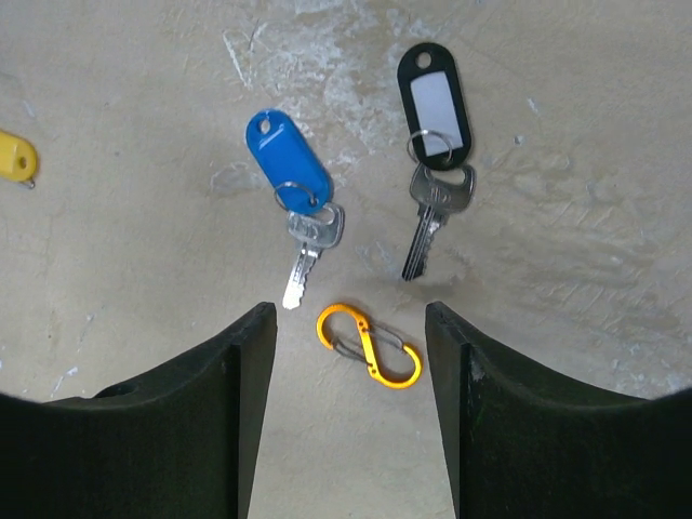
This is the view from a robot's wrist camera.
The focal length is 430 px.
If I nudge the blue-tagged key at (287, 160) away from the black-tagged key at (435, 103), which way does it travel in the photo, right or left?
left
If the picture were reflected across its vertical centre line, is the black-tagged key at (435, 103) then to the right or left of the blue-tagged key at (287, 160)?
left
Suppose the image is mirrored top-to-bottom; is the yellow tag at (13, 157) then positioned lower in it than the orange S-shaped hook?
yes
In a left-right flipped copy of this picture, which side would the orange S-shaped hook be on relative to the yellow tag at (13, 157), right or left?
left
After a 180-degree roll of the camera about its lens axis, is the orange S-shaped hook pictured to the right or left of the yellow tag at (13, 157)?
left
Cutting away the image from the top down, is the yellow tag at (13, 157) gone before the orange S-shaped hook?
yes
